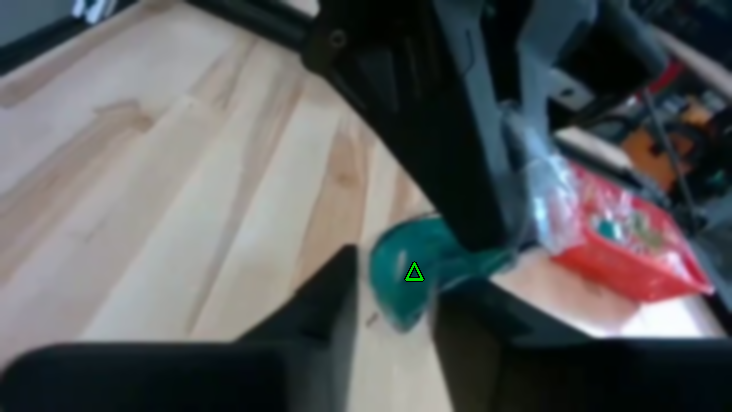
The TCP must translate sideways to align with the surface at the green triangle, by 0.002 metres right.
